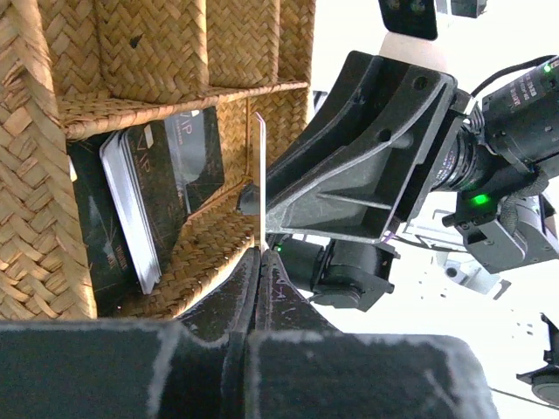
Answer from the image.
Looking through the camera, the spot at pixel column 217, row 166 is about three hundred thirteen millimetres away.
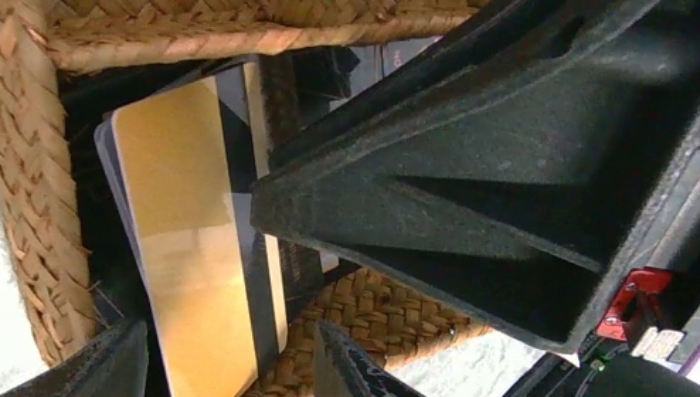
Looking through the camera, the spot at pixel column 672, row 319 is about one hundred thirty millimetres away.
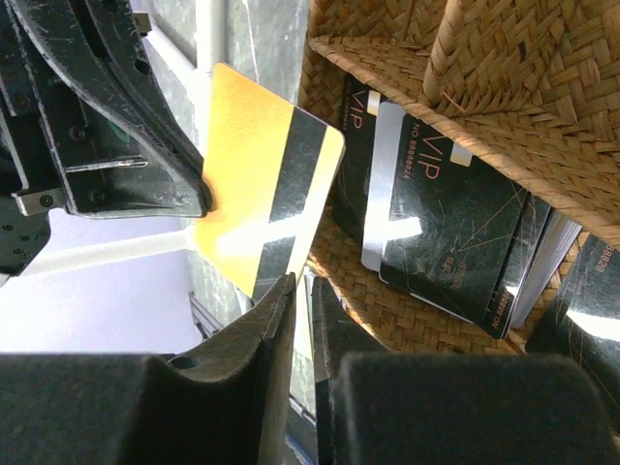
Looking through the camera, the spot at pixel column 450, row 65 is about one hundred thirty-two millimetres away.
